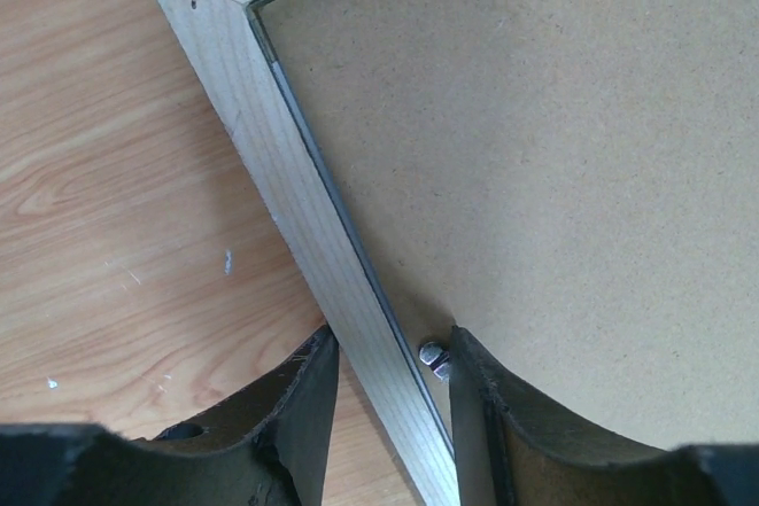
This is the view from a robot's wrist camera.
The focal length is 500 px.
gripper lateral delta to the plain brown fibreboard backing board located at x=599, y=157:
59mm right.
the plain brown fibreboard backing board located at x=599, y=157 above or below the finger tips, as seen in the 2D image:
Above.
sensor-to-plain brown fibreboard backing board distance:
140mm.
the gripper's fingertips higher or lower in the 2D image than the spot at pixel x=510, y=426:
Higher.
